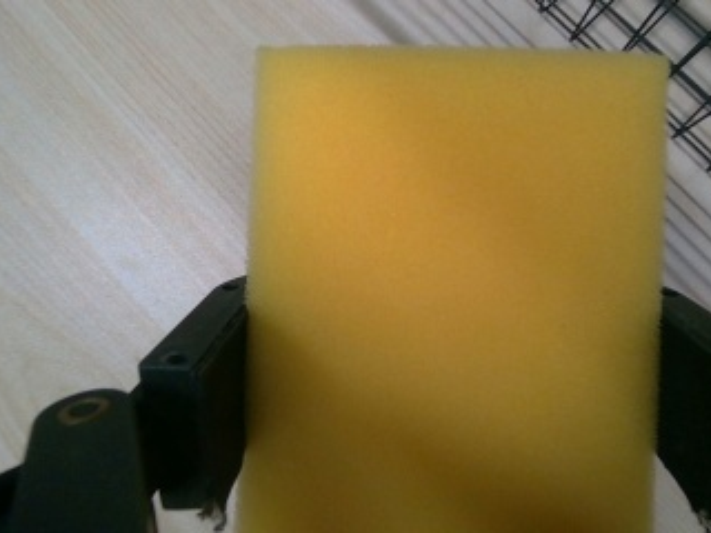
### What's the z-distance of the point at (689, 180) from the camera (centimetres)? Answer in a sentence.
Seen from the camera, the point at (689, 180) lies at a depth of 12.9 cm.

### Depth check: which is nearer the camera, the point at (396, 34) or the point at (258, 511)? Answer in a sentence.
The nearer to the camera, of the point at (396, 34) and the point at (258, 511), is the point at (258, 511).

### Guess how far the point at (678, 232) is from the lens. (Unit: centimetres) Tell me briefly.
The depth of the point at (678, 232) is 12.8 cm.

